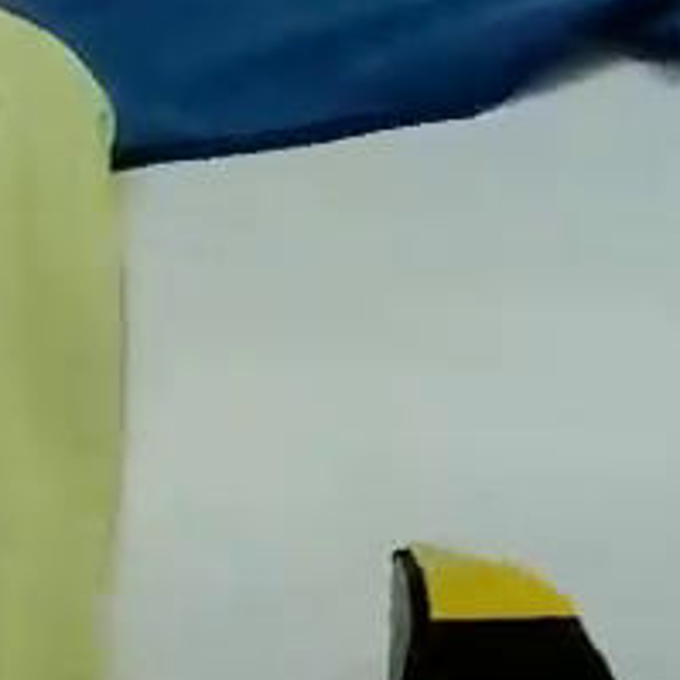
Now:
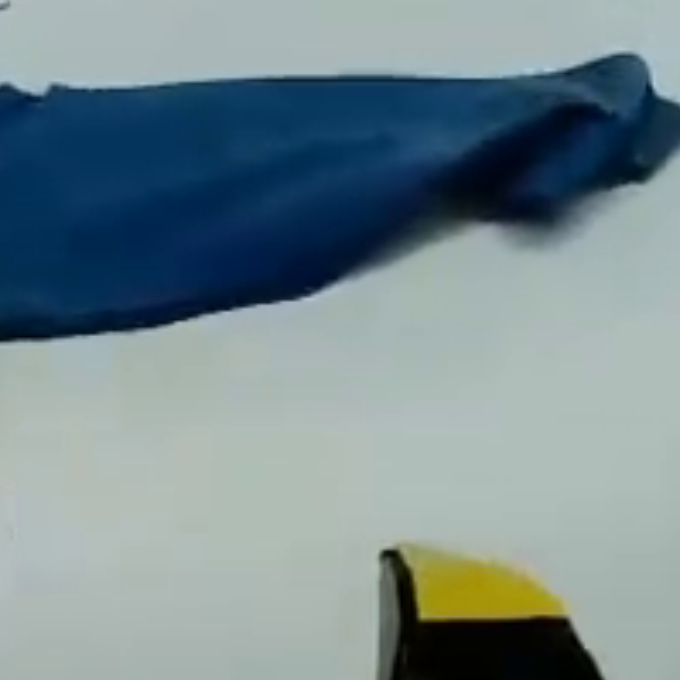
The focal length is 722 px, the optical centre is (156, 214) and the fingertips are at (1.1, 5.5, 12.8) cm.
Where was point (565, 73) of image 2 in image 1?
out of view
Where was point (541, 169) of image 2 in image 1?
out of view
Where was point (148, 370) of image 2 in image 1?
[313, 188]
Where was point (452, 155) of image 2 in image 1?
out of view
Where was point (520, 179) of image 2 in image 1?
[663, 20]
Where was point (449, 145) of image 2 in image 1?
out of view
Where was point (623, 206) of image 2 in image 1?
out of view
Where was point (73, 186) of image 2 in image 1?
[216, 28]
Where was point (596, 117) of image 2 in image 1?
out of view
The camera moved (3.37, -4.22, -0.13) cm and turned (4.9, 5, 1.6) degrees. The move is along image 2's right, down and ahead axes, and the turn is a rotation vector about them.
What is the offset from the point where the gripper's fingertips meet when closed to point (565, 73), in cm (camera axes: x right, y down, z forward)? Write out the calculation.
In image 1: out of view, so can't triangulate
Depth by eye ≈ 25.2 cm
Right of the camera ≈ 16.4 cm
Down from the camera ≈ -5.7 cm
Offset = (right, down, depth) - fingertips = (16.4, -5.7, 25.2) - (1.1, 5.5, 12.8) = (15.3, -11.2, 12.4) cm
Between the fingers? no
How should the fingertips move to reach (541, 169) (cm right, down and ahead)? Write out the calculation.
In image 1: out of view, so can't triangulate
Depth by eye ≈ 22.3 cm
Right of the camera ≈ 13.2 cm
Down from the camera ≈ -1.6 cm
Offset = (right, down, depth) - fingertips = (13.2, -1.6, 22.3) - (1.1, 5.5, 12.8) = (12.1, -7.1, 9.5) cm
Between the fingers? no
